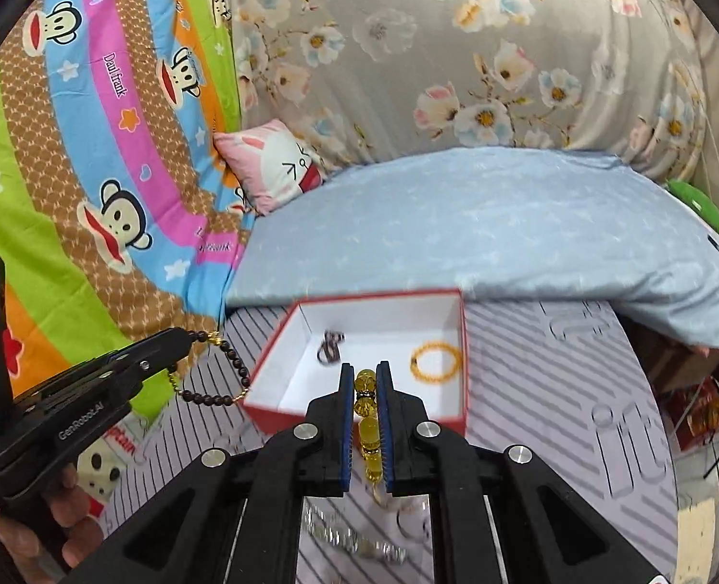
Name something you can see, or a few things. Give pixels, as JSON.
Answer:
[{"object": "silvery chain", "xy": [356, 541]}, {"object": "yellow bead bracelet", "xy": [368, 433]}]

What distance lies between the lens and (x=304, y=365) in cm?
39.7

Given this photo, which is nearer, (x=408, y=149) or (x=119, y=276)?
(x=119, y=276)

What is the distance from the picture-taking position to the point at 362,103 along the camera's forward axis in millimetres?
942

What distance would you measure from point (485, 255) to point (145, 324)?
61.1 cm

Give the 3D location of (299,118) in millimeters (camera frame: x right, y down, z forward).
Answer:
(-241, -694, 1033)

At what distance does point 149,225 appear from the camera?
55.1cm

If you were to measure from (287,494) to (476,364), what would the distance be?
31.5cm

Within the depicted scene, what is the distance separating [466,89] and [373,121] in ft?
1.209

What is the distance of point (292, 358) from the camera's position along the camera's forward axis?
39.2 cm

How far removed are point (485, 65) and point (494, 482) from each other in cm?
111.7

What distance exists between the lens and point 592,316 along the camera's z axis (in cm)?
32.5

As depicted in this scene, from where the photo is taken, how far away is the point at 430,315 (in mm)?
379

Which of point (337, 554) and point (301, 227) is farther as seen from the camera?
point (301, 227)

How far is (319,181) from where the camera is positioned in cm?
114.4

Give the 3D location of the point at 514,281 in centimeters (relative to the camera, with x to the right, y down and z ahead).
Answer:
(21.8, -1.5, 38.1)

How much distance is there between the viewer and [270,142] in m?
0.931

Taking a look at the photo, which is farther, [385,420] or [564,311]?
[564,311]
